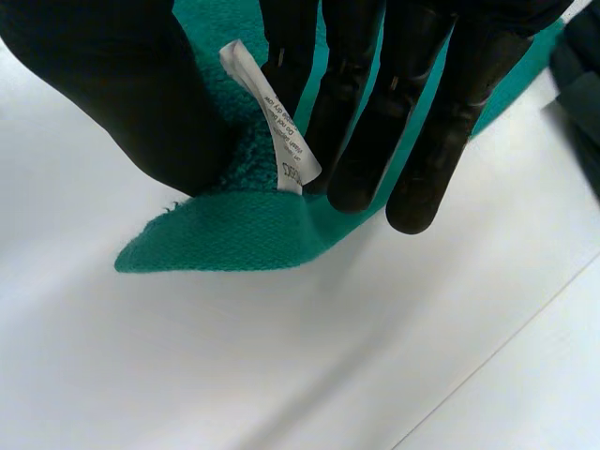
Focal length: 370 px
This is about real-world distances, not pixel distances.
From the spot at x=28, y=211 to the spot at x=475, y=409 it is 30.2 cm.
The spot at x=395, y=274 and the spot at x=248, y=25 are 17.9 cm apart.
The estimated depth of the spot at x=90, y=270 from the camera is 21.5 cm.
The distance between the lens and the spot at x=51, y=99 is 21.5 cm.
